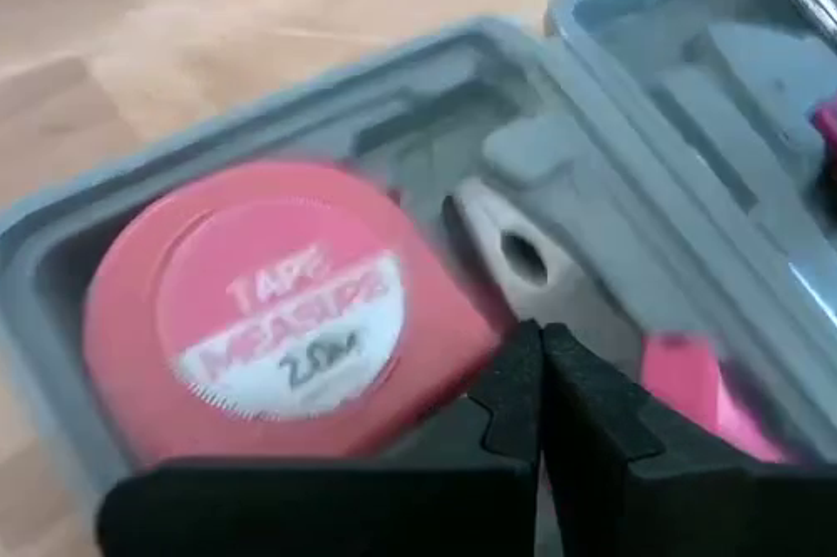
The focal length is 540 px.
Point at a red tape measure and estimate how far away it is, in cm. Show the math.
Pixel: (267, 316)
Opposite edges: (119, 430), (410, 222)
Span in the image = sqrt((410 - 119)^2 + (430 - 222)^2) = 358 px
Actual span ≈ 5.6 cm
Distance = focal length * actual span / span in the image = 540 * 5.6 / 358 = 8.4 cm
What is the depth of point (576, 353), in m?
0.090
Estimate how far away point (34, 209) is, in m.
0.104
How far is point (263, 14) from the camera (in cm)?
14.0
